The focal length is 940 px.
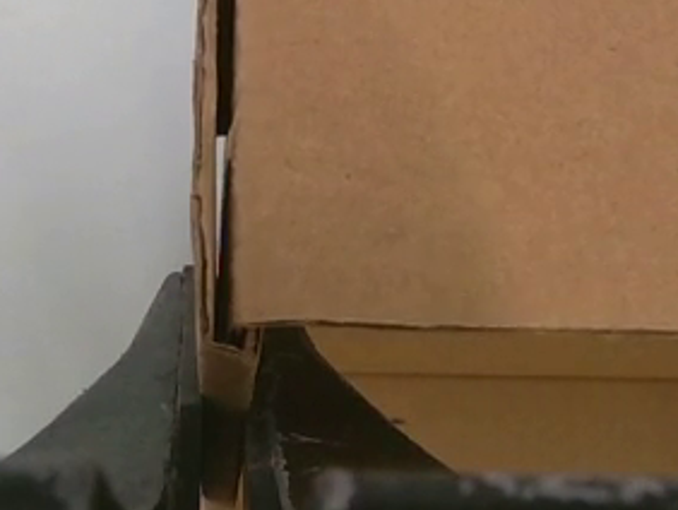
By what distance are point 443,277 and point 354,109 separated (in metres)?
0.019

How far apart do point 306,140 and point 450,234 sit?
0.054 ft

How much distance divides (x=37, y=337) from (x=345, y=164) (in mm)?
194

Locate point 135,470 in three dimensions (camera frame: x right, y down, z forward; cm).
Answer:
(-1.7, 1.8, 7.7)

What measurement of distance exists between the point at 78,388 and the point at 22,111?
0.095 meters

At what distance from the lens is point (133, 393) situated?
0.096m

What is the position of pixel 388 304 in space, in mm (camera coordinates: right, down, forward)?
(4, 4, 85)

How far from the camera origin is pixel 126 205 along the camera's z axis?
0.282 meters

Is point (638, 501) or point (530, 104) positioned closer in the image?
point (638, 501)

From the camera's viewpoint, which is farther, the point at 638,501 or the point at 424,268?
the point at 424,268

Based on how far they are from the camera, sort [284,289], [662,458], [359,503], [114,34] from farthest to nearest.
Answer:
[114,34] → [662,458] → [284,289] → [359,503]

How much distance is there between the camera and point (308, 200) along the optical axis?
0.292ft

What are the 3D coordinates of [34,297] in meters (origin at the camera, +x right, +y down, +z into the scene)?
(-0.088, 0.012, 0.266)

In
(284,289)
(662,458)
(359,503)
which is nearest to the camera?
(359,503)

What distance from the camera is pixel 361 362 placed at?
0.247 m

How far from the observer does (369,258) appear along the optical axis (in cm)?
8.7

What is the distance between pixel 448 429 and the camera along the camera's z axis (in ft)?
0.813

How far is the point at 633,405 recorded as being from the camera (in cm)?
26.0

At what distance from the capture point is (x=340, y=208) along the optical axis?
89 millimetres

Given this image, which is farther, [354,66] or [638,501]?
[354,66]

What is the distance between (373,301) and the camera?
85 millimetres

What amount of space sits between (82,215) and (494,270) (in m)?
0.212
